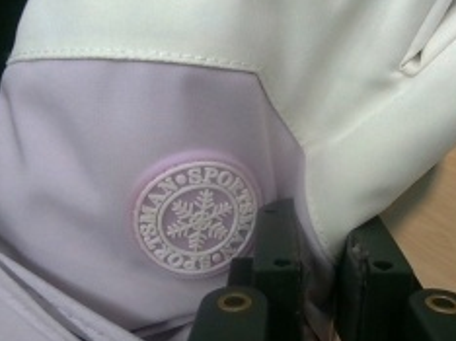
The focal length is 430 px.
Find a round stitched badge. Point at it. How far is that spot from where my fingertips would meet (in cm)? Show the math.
Where the fingertips would meet: at (305, 242), depth ≈ 11.2 cm
Round stitched badge: at (193, 213), depth ≈ 8.9 cm
Forward = object depth − fingertip depth = 8.9 − 11.2 = -2.3 cm
Right of the fingertips ≈ -2.5 cm
Down from the fingertips ≈ -0.7 cm
Straight-line distance = √(forward² + right² + down²) = √((-2.3)² + (-2.5)² + (-0.7)²) = 3.5 cm
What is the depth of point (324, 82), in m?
0.089
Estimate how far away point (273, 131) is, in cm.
9.0
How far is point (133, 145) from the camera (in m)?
0.082
